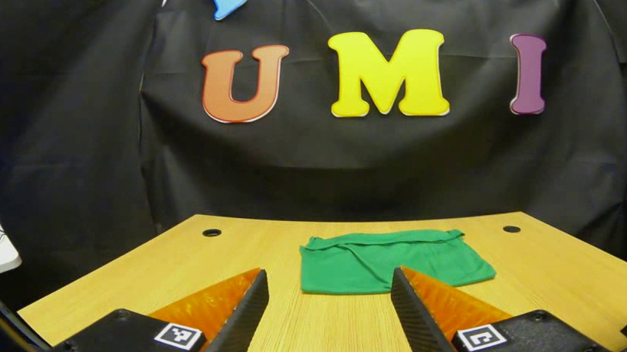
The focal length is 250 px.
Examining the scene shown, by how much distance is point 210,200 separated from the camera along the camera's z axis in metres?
0.80

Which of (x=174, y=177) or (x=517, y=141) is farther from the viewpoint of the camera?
(x=174, y=177)

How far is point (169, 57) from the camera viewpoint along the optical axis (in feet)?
2.24

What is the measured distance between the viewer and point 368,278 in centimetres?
38.8

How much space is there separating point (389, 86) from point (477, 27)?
383 millimetres

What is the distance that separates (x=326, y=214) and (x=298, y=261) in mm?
282

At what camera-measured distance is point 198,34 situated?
2.255ft

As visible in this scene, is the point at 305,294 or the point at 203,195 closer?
the point at 305,294

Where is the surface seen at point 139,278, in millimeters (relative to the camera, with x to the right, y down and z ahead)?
(-344, 237, 347)

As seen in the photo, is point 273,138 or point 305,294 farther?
point 273,138

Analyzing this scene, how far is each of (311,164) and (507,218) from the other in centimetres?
63.0

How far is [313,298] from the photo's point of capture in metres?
0.35

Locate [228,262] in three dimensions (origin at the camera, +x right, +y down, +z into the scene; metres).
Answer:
(-0.178, 0.209, 0.460)

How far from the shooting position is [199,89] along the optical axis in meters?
0.71

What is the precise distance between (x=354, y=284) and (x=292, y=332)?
0.486 feet

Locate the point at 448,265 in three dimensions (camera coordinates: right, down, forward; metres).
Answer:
(0.252, 0.196, 0.380)

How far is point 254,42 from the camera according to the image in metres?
0.68

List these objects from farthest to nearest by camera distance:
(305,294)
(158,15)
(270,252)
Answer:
(158,15)
(270,252)
(305,294)

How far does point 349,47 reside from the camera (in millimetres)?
612

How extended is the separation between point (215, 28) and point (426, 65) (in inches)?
29.25

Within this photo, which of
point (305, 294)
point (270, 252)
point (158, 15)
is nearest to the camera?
point (305, 294)

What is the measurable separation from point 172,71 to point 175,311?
35.65 inches

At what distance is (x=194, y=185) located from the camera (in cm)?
78.9
